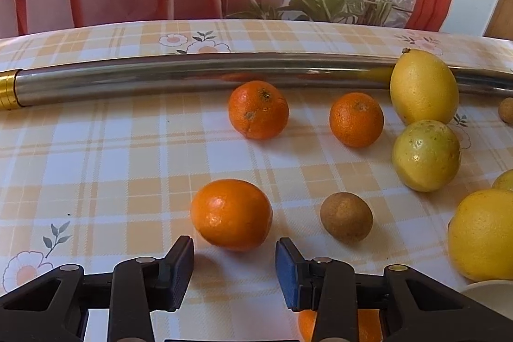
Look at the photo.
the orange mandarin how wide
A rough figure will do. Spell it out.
four centimetres
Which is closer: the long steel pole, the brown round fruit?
the brown round fruit
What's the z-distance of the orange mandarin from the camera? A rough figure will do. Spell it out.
fifteen centimetres
